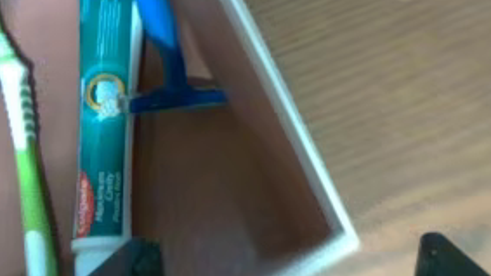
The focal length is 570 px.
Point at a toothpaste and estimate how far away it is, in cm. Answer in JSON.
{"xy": [110, 30], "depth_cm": 23.0}
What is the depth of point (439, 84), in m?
0.259
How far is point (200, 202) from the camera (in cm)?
22.7
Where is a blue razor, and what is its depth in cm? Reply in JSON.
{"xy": [172, 98], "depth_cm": 23.5}
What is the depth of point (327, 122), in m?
0.247
